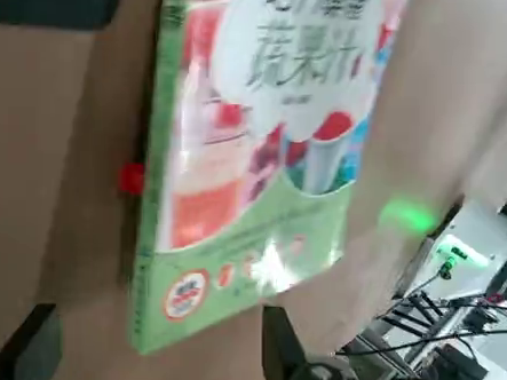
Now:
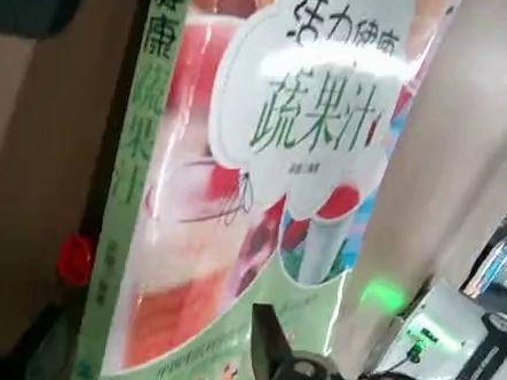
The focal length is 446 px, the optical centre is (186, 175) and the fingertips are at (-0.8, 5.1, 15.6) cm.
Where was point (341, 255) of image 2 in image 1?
[342, 170]
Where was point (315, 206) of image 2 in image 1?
[310, 130]
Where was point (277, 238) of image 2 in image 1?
[279, 156]
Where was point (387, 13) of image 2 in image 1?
out of view
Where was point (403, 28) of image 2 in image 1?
out of view
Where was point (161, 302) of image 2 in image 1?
[193, 202]
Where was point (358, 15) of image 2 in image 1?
out of view
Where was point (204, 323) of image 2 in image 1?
[227, 220]
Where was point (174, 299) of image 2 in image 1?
[202, 200]
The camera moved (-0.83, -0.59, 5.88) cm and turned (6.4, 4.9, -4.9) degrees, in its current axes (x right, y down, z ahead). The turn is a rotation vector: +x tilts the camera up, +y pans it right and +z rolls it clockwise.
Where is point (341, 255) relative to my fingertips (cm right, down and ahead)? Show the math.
In image 1: (342, 170)
Lens distortion: small
With the camera's turn undone = (342, 170) rotated by (-6.4, -4.9, 4.9) degrees = (299, 231)
Disparity in x = 299 - 341 = -42 px
Pixels from centre = 299 - 186 = 113 px
Depth = (focal length * move right - pixels from centre * move ahead) / disparity = (446 * (-0.83) - 113 * 5.88) / (-42) = (-370.18 - 664.44) / (-42) = -1034.62 / (-42) = 24.6 cm
Right of the camera = (x - centre x) * depth / focal length = (341 - 186) * 24.6 / 446 = 8.5 cm
Down from the camera = (y - centre y) * depth / focal length = (255 - 175) * 24.6 / 446 = 4.4 cm
Offset = (right, down, depth) - fingertips = (8.5, 4.4, 24.6) - (-0.8, 5.1, 15.6) = (9.3, -0.7, 9.0) cm
Between the fingers? no
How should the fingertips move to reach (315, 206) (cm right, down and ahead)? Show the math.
In image 1: (310, 130)
Lens distortion: small
With the camera's turn undone = (310, 130) rotated by (-6.4, -4.9, 4.9) degrees = (271, 189)
Disparity in x = 271 - 315 = -44 px
Pixels from centre = 271 - 186 = 85 px
Depth = (focal length * move right - pixels from centre * move ahead) / disparity = (446 * (-0.83) - 85 * 5.88) / (-44) = (-370.18 - 499.8) / (-44) = -869.98 / (-44) = 19.8 cm
Right of the camera = (x - centre x) * depth / focal length = (315 - 186) * 19.8 / 446 = 5.7 cm
Down from the camera = (y - centre y) * depth / focal length = (206 - 175) * 19.8 / 446 = 1.4 cm
Offset = (right, down, depth) - fingertips = (5.7, 1.4, 19.8) - (-0.8, 5.1, 15.6) = (6.5, -3.7, 4.2) cm
Between the fingers? no
